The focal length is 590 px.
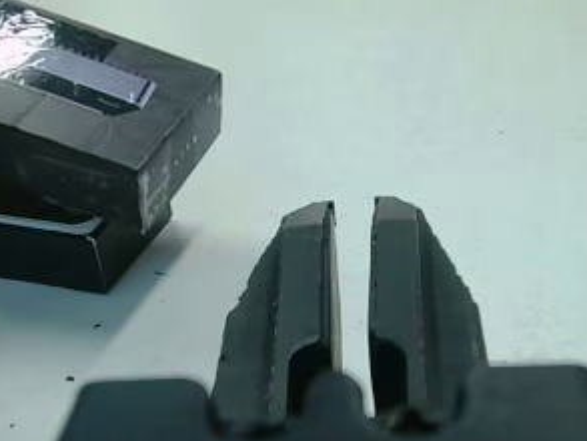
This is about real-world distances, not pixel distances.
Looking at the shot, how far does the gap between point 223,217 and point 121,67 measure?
6.6 cm

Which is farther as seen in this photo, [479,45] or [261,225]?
[479,45]

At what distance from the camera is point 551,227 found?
0.751ft

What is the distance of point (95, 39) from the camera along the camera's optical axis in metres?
0.208

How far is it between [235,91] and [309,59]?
0.070 meters

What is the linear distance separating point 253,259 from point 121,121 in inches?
2.52

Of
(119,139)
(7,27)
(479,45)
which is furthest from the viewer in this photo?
(479,45)

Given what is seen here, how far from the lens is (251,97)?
0.338 meters

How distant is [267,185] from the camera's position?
10.13 inches

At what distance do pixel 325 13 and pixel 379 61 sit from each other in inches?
4.59

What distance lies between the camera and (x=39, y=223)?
19.2 cm

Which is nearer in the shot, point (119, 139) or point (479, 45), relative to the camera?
point (119, 139)

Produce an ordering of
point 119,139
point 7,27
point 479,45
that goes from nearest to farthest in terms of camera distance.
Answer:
point 119,139 < point 7,27 < point 479,45

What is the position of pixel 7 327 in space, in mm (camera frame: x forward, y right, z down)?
(187, -86, 32)

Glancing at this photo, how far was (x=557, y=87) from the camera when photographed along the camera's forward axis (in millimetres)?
354

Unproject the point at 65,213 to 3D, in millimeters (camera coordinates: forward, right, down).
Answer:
(196, -72, -2)

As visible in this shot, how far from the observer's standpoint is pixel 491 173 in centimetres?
26.6

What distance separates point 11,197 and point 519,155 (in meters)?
0.216

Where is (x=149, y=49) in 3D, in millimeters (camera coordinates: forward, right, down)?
(211, -49, -58)

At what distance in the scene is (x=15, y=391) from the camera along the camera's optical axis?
0.545ft

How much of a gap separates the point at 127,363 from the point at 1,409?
0.032 metres

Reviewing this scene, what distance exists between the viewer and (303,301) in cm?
8.3
